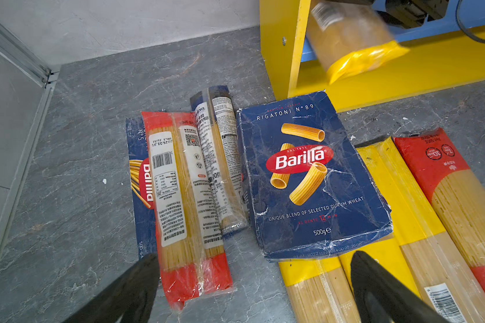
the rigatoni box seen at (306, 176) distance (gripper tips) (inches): 6.5
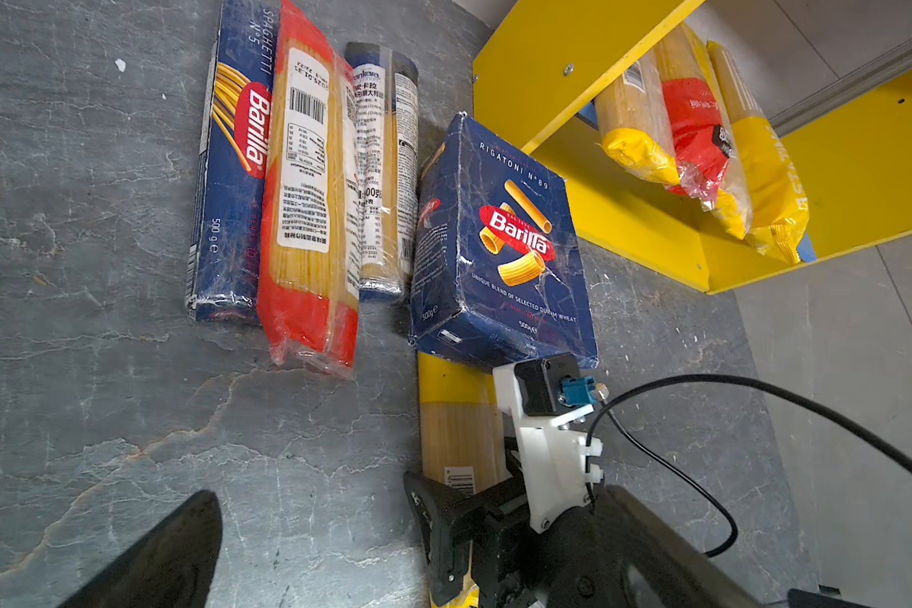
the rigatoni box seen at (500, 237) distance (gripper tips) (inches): 10.2
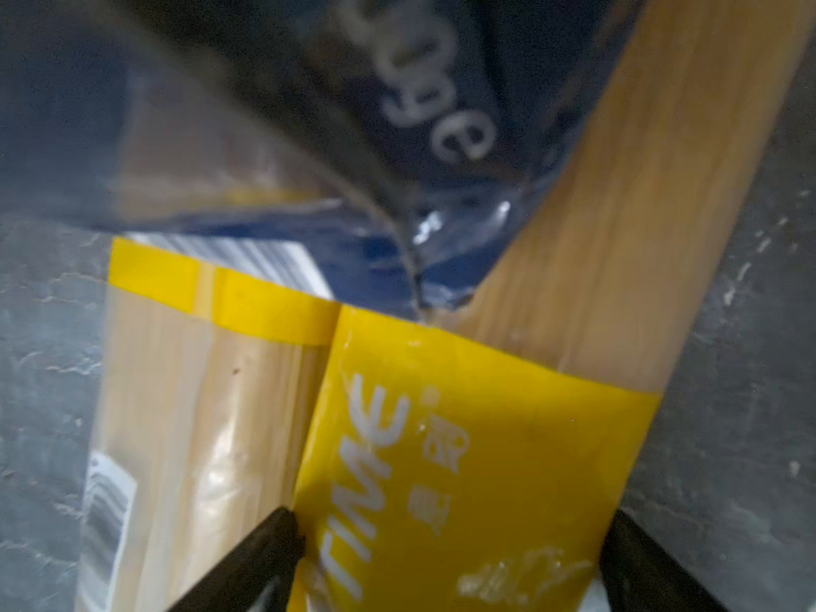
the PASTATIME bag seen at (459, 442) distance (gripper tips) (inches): 1.4
